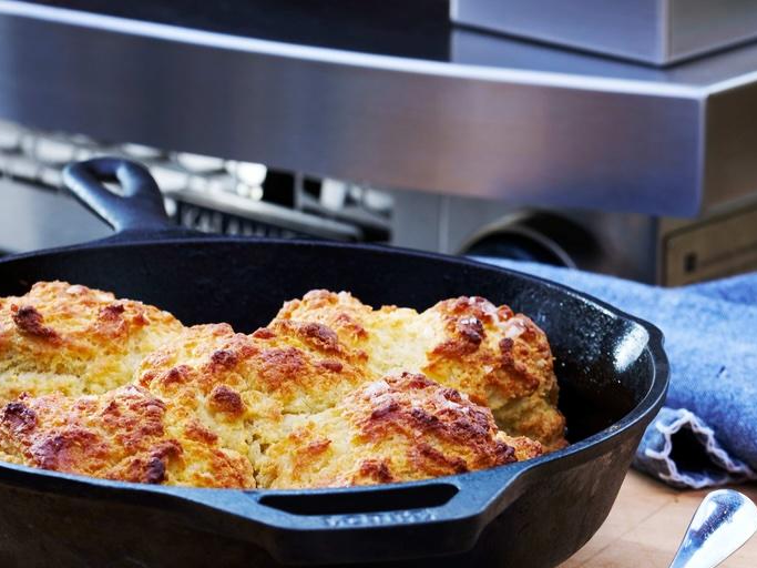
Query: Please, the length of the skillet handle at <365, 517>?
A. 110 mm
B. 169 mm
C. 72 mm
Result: A
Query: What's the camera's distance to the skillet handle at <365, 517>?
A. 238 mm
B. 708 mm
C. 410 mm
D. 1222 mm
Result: B
